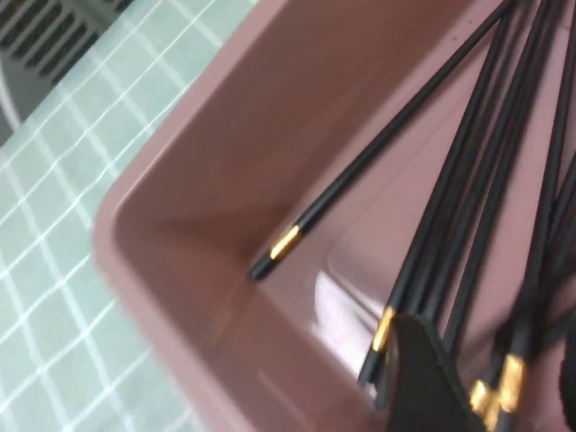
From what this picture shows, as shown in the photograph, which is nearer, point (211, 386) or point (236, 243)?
point (211, 386)

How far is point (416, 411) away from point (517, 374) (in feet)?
0.564

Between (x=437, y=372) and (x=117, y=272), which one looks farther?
(x=117, y=272)

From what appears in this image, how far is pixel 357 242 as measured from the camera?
0.280 metres

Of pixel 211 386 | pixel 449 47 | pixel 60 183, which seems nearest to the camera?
pixel 211 386

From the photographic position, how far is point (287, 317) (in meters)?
0.284

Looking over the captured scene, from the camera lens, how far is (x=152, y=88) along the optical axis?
426mm

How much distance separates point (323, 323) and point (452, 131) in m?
0.118

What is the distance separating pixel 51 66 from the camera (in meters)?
0.709

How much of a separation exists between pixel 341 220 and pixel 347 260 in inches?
0.87

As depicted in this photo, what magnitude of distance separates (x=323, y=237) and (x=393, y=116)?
77 millimetres

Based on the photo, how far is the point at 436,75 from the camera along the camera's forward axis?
0.947 ft

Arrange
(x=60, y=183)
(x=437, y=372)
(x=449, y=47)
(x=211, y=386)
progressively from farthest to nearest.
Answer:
(x=60, y=183) > (x=449, y=47) > (x=211, y=386) > (x=437, y=372)

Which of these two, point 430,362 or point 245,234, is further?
point 245,234

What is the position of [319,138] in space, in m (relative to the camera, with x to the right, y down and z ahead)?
(0.017, -0.041, 0.293)

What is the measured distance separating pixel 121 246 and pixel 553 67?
0.226 m

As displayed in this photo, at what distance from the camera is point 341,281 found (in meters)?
0.278

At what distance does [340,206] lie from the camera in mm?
291

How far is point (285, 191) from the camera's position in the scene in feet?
0.985

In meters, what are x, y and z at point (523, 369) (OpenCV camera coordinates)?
(0.096, 0.063, 0.227)

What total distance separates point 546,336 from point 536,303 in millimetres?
14

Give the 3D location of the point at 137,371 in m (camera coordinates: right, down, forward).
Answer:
(-0.089, 0.092, 0.319)

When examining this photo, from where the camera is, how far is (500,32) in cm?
28.5
